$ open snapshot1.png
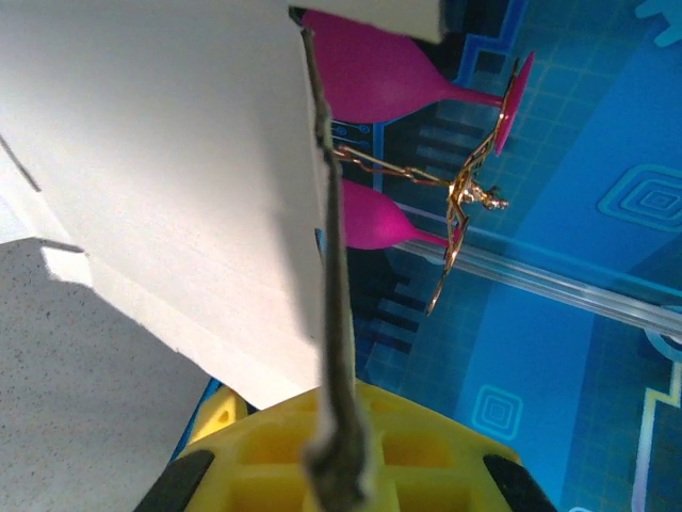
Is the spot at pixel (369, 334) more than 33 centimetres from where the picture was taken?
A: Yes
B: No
A

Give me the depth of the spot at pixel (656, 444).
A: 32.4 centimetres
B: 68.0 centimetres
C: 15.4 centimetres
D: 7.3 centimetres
B

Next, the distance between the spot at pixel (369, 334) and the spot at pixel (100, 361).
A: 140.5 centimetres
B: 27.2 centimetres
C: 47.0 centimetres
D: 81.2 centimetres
C

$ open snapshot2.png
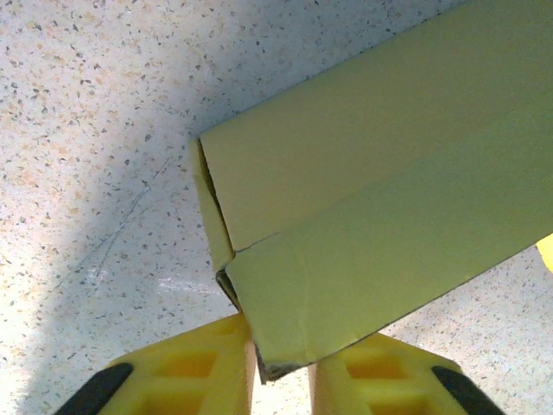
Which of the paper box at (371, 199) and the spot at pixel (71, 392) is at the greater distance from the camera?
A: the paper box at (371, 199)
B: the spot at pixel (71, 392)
B

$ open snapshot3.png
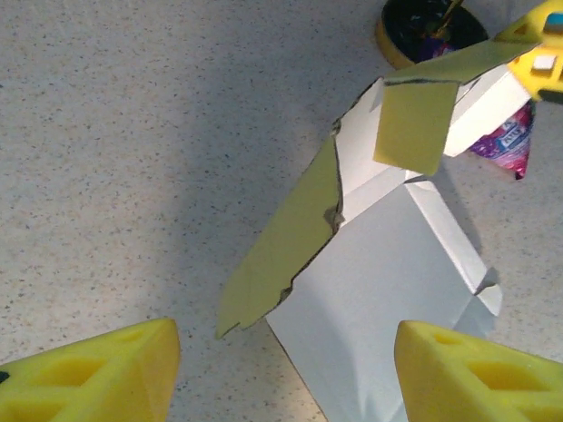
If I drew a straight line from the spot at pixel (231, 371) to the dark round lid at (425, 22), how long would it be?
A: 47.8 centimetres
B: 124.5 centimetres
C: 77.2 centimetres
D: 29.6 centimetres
A

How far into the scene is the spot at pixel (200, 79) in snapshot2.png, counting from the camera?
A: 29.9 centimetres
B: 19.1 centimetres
B

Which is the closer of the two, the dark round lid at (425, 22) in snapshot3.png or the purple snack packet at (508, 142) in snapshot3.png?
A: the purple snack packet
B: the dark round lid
A

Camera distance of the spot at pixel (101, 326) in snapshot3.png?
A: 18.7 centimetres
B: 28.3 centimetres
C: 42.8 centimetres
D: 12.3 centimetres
B

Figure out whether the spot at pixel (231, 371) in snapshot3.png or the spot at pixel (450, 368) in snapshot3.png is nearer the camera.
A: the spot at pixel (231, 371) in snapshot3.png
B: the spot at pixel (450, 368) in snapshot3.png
B

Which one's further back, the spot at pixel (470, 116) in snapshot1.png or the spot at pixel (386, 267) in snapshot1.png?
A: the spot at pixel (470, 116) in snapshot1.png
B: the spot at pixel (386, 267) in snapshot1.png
B

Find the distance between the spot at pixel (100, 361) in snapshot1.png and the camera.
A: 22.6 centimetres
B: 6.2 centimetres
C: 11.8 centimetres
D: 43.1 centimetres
D

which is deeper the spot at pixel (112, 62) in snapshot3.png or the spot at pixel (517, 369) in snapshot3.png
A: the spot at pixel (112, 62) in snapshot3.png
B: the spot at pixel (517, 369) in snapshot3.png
A

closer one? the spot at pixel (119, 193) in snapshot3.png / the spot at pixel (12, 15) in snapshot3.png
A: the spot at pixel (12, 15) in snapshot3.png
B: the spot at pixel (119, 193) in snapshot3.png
B

